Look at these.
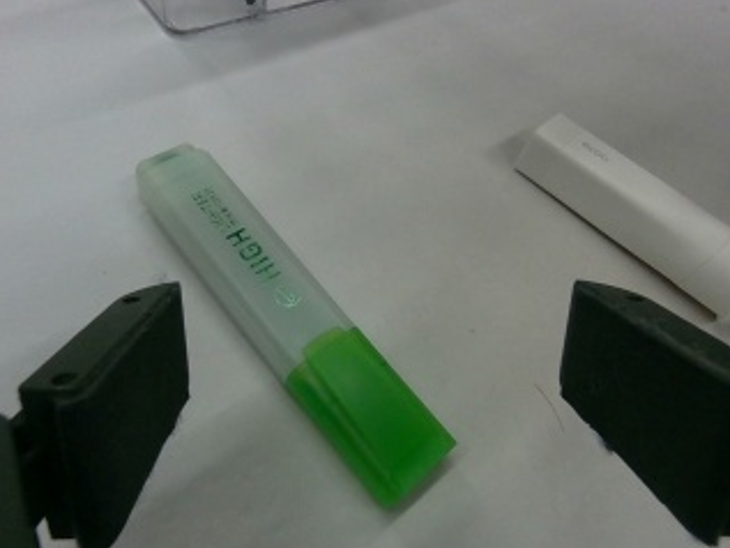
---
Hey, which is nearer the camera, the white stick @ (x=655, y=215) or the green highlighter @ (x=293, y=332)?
The green highlighter is closer.

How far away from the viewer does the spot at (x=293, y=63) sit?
207 millimetres from the camera.

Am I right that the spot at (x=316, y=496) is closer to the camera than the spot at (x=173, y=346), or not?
No.

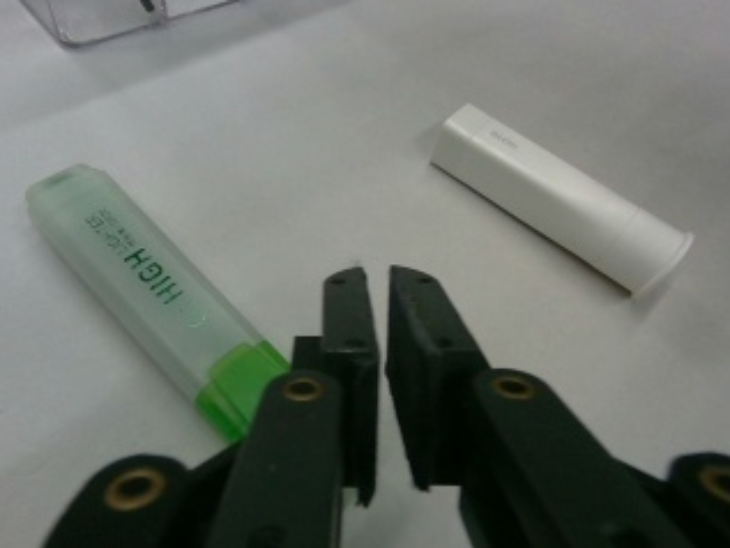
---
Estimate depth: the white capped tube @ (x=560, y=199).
171 millimetres, roughly.

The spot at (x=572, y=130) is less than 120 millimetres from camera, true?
No.

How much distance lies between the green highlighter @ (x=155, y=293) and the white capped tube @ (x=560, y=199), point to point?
About 131 millimetres, straight-line.

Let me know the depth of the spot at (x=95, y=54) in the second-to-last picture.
187 millimetres, roughly.

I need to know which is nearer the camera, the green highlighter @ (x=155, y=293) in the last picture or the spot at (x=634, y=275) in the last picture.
Looks like the green highlighter @ (x=155, y=293) in the last picture.

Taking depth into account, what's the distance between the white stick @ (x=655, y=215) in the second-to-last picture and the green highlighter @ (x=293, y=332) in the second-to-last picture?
The distance is about 126 millimetres.

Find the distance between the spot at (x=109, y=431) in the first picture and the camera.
The camera is 66 millimetres from the spot at (x=109, y=431) in the first picture.

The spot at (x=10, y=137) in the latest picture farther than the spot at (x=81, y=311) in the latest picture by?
Approximately 27 millimetres.

